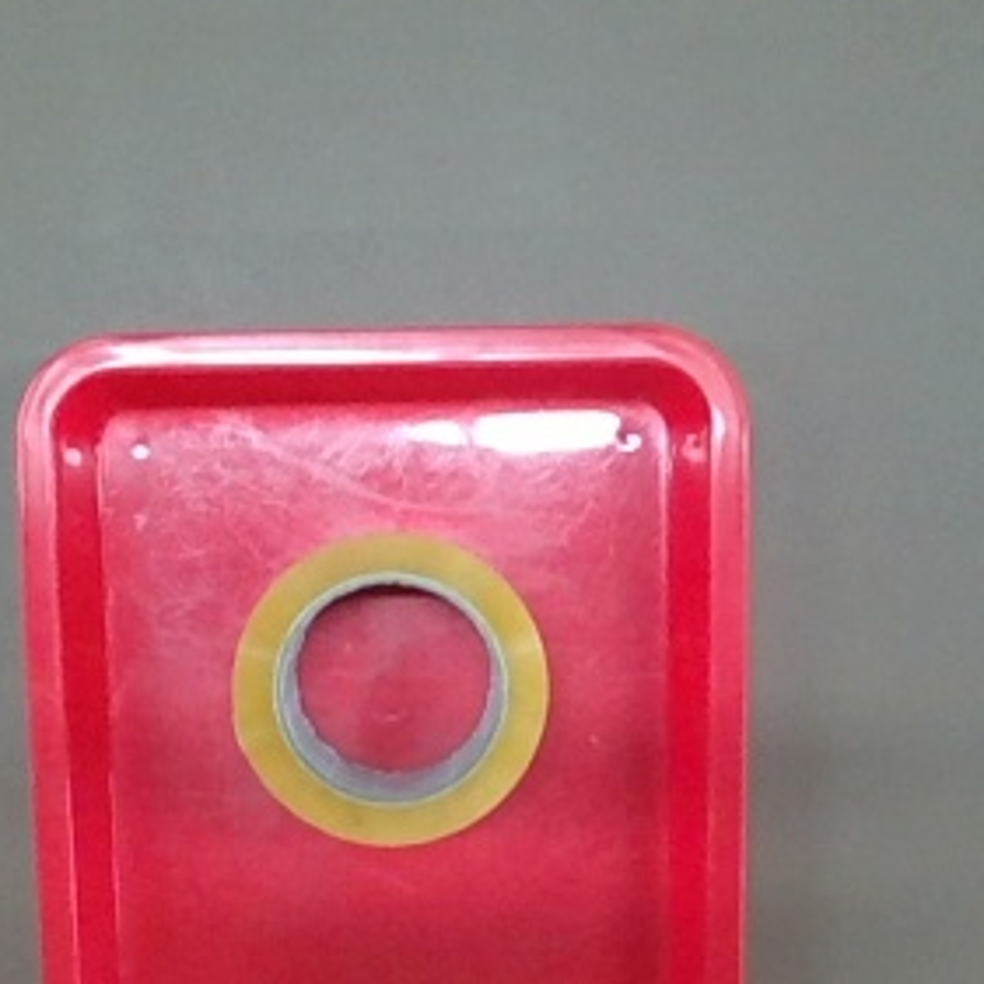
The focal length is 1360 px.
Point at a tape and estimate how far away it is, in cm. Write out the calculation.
Position in the image: (376, 807)
Edge pixels: (236, 689), (548, 689)
Span in the image = 548 - 236 = 312 px
Physical span ≈ 11.0 cm
Distance from the camera = focal length × physical span / span in the image = 1360 × 11.0 / 312 = 47.9 cm
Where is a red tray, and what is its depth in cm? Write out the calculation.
Position in the image: (390, 597)
Edge pixels: (36, 778), (740, 763)
Span in the image = √((740 - 36)² + (778 - 763)²) = 704 px
Physical span ≈ 26.1 cm
Distance from the camera = focal length × physical span / span in the image = 1360 × 26.1 / 704 = 50.4 cm
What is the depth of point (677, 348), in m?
0.486
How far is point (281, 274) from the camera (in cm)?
51.1
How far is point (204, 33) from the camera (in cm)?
50.1
